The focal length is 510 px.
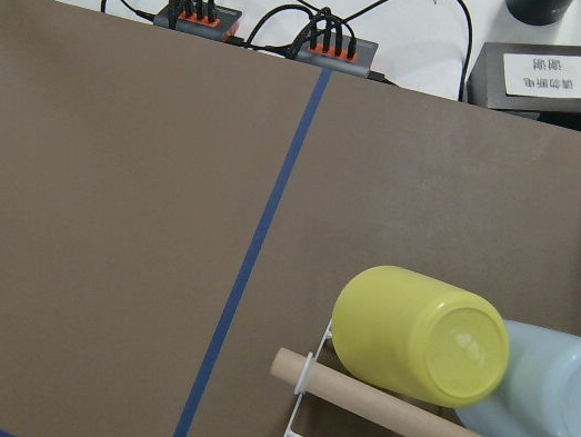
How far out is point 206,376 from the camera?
1.325 feet

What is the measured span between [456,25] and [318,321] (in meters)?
0.42

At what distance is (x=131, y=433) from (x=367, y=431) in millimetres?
179

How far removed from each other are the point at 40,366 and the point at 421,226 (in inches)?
13.19

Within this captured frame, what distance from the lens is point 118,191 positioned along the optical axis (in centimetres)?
46.3

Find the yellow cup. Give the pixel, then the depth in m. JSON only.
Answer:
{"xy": [419, 335], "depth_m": 0.246}

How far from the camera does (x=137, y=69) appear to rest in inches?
19.95

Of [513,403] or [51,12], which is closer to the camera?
[513,403]

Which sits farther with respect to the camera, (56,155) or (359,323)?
(56,155)

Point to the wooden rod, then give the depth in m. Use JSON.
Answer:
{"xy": [408, 424], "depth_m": 0.224}

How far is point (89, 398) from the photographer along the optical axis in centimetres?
40.3

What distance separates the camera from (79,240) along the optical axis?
0.45m

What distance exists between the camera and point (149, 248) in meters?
0.44

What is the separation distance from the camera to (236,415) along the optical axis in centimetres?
39.3

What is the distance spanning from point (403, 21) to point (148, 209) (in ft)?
1.29

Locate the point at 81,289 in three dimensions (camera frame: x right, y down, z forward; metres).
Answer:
(-0.178, 0.061, 0.434)

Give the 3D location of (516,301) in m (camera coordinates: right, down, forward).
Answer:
(0.177, 0.066, 0.410)

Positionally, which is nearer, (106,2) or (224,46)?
(224,46)

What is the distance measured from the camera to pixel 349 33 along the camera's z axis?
1.963 feet
